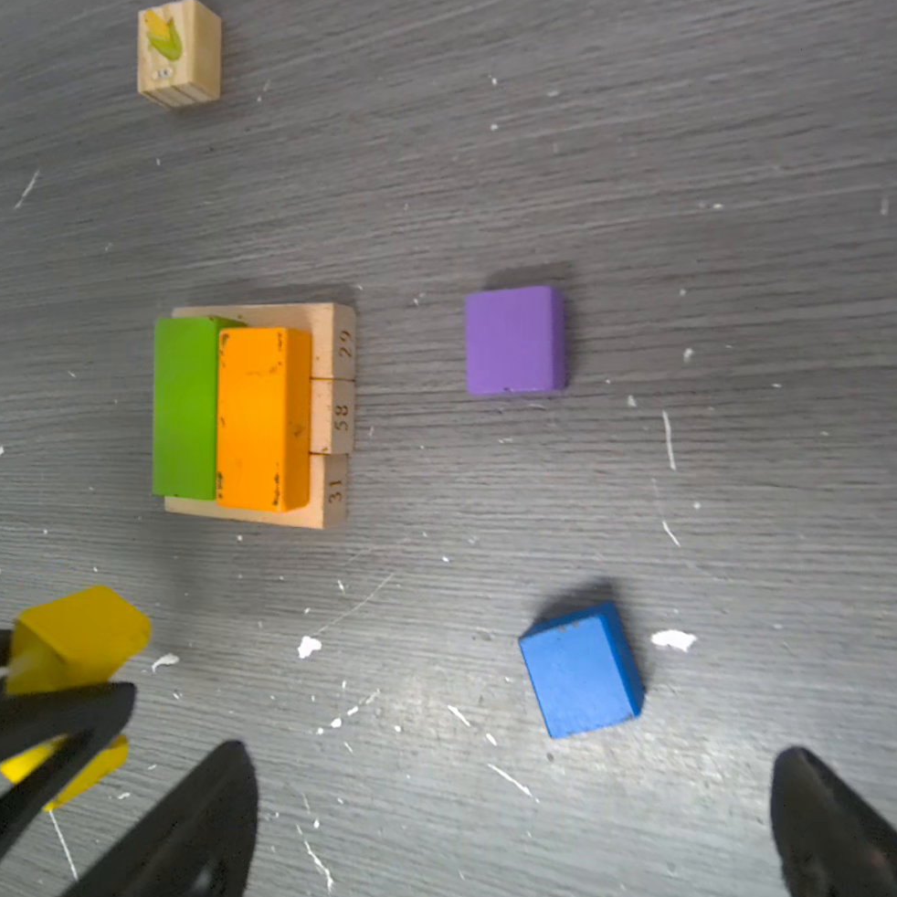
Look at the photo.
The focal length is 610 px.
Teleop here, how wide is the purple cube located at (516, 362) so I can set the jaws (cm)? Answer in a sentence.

The width of the purple cube located at (516, 362) is 3.1 centimeters.

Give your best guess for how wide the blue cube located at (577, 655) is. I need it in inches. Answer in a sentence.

The true width of the blue cube located at (577, 655) is 1.2 inches.

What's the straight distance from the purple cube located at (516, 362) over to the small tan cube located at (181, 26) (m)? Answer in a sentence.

Measured in 3D, the distance from the purple cube located at (516, 362) to the small tan cube located at (181, 26) is 0.185 meters.

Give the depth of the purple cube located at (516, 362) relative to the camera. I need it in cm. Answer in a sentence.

From the lens, the purple cube located at (516, 362) is about 18.9 centimeters away.

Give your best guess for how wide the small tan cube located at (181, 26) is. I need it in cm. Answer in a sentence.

Measured across, the small tan cube located at (181, 26) comes to 3.2 centimeters.

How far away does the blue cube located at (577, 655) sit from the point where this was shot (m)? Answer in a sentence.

The camera sees the blue cube located at (577, 655) at a depth of 0.184 meters.

